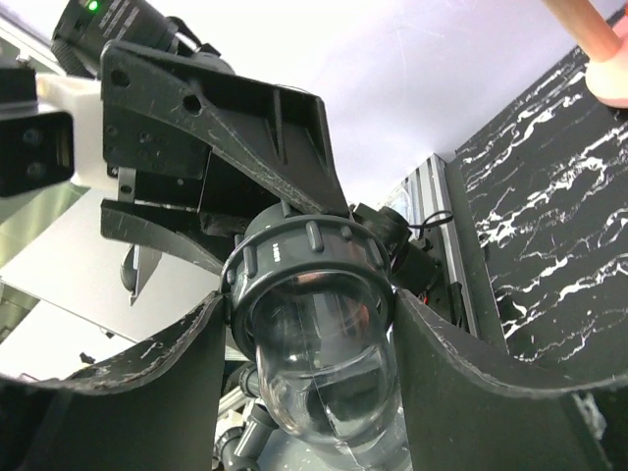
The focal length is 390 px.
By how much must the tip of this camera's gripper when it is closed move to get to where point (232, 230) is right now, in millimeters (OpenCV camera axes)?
(-46, -25, 67)

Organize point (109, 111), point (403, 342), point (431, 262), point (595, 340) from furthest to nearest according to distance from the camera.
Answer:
point (431, 262)
point (595, 340)
point (109, 111)
point (403, 342)

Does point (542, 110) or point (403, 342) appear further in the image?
point (542, 110)

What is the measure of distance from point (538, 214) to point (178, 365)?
18.14 inches

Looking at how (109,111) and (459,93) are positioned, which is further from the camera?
(459,93)

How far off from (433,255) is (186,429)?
1.674 feet

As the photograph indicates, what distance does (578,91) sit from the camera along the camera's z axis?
0.492m

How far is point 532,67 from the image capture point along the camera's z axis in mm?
602

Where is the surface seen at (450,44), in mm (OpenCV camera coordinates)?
(212, -311, 606)

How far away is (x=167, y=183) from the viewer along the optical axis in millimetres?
219

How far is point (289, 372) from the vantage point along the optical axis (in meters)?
0.122

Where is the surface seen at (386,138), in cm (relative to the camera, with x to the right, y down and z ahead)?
(13.1, -19.3, 73.6)

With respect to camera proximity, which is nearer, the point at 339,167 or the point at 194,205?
the point at 194,205

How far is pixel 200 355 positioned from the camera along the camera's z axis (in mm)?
91

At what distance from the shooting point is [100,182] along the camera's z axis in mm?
211

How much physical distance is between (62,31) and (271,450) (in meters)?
0.642

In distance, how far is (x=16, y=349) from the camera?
306.7 centimetres

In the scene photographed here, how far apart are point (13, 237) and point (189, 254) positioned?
3860 mm

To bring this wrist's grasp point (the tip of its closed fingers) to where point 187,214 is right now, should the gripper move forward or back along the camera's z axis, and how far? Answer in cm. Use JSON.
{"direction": "forward", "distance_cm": 6.9}

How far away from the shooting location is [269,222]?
14.8cm

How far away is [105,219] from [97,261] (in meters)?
2.208

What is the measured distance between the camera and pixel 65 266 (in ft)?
6.527

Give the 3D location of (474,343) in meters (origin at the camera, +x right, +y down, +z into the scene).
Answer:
(0.035, 0.023, 0.086)

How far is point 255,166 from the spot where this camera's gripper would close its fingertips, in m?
0.055

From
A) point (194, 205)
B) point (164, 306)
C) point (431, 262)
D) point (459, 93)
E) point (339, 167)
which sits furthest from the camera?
point (164, 306)

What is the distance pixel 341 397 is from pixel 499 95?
0.668 metres

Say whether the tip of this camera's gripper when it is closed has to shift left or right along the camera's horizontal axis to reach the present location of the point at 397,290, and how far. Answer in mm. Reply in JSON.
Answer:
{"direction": "right", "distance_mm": 29}
